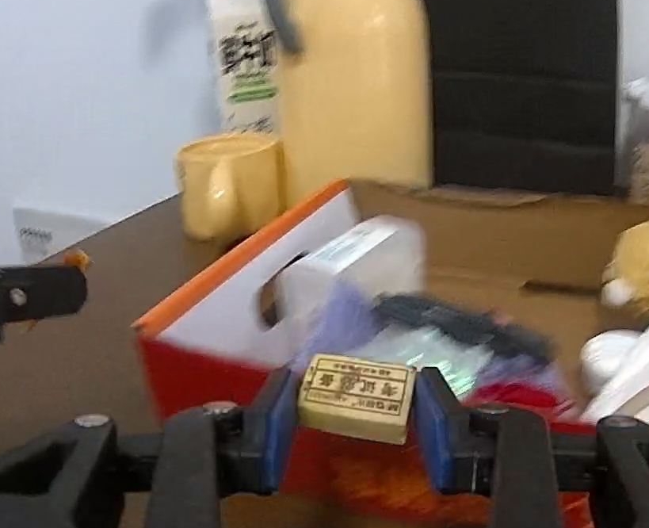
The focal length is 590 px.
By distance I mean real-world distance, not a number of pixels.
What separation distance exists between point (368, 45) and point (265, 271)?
23.6cm

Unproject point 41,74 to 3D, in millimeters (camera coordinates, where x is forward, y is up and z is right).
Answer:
(1026, 367, -563)

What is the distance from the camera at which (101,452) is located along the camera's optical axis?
0.269 feet

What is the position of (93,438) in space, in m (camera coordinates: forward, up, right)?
(0.084, -0.027, -0.036)

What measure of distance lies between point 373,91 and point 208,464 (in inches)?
16.84

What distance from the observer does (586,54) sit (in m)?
0.477

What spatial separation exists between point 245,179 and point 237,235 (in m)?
0.050

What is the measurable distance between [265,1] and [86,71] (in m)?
0.669

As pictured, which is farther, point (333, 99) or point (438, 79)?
point (438, 79)

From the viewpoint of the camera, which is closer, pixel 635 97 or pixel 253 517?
pixel 253 517

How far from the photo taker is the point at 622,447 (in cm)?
8.0

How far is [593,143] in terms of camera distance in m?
0.504

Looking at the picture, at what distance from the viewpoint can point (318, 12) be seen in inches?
17.50

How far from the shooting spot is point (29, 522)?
0.193 ft

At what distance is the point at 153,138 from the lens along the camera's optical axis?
93.6cm

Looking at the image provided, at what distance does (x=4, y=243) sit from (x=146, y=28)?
768 millimetres

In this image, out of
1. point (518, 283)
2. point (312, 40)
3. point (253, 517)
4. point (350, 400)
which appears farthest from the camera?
point (312, 40)

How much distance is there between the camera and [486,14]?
51.8 cm

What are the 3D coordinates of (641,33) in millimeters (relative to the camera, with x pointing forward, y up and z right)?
(532, 246, 339)

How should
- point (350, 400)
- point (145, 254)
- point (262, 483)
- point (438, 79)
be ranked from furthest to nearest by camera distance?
point (438, 79) > point (145, 254) > point (350, 400) > point (262, 483)

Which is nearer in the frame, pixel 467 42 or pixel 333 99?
pixel 333 99

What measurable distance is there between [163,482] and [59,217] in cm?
120.8

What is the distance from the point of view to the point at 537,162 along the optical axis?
0.539 meters
